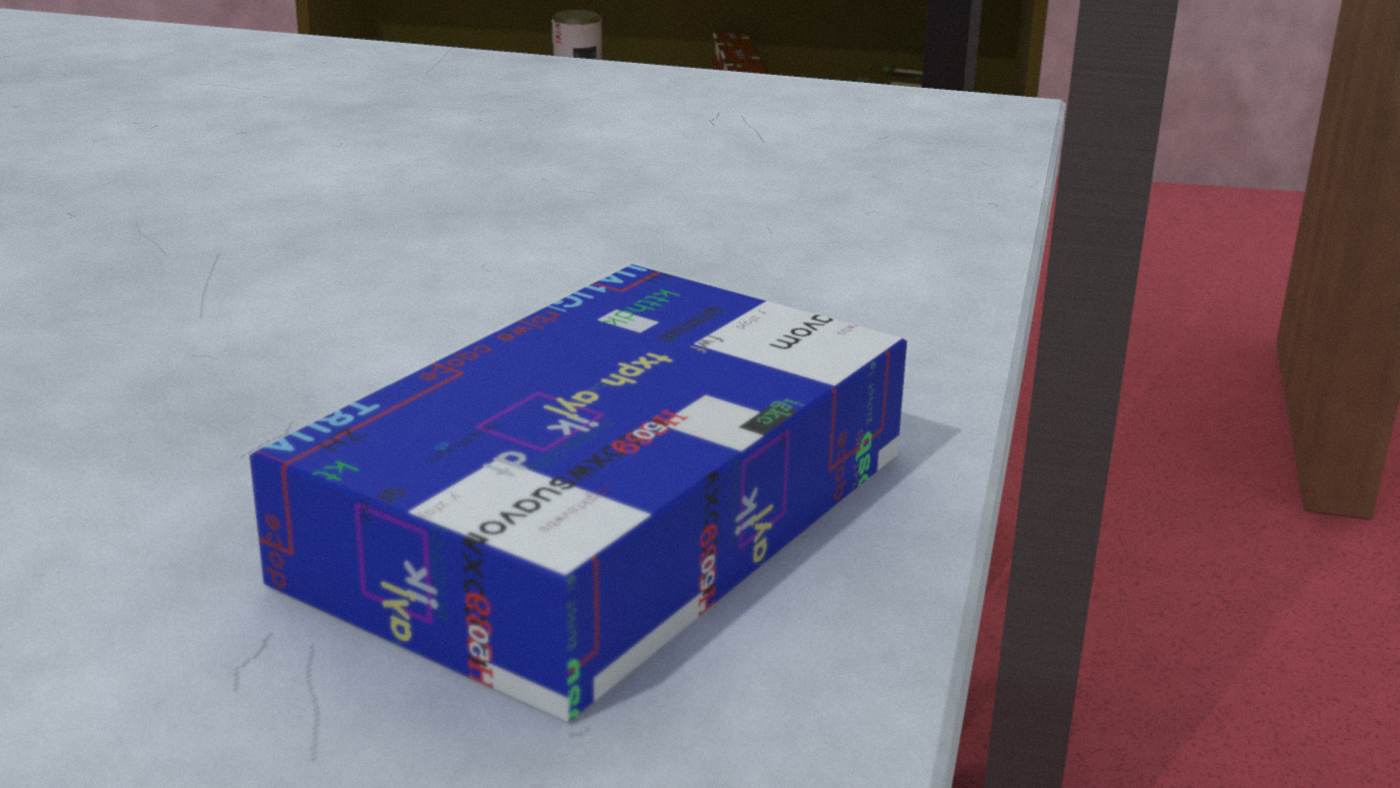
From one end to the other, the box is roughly 13 centimeters.
